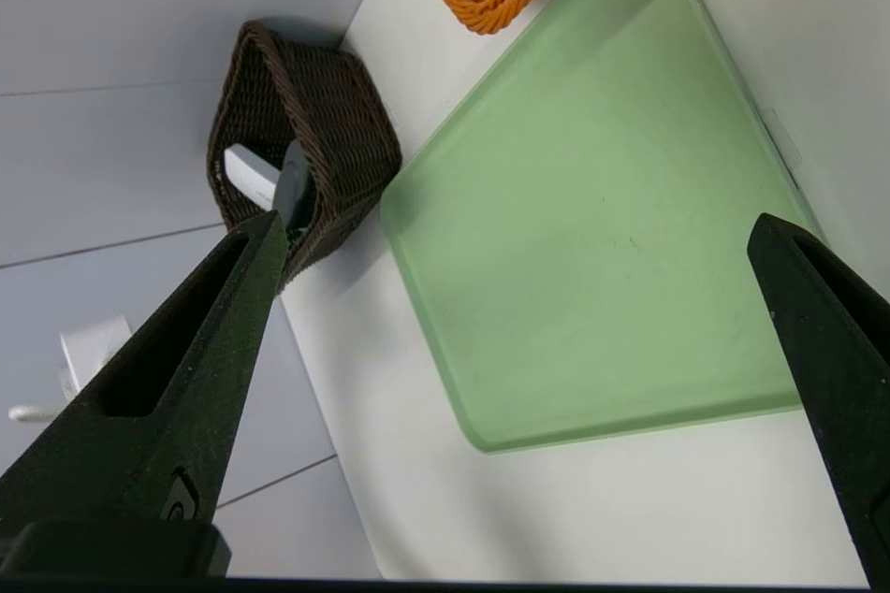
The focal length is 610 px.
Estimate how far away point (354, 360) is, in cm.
78.6
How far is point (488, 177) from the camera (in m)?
0.47
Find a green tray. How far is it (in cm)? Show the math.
Pixel: (580, 196)
Endpoints: (523, 33), (674, 424)
Size in pixels = √((674 − 523)² + (424 − 33)²) = 419 px
Real size ≈ 27.4 cm
Distance = focal length × real size ÷ size in pixels = 610 × 27.4 ÷ 419 = 39.9 cm
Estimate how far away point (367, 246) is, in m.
0.68
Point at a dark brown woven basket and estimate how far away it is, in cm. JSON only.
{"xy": [297, 95], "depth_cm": 50.3}
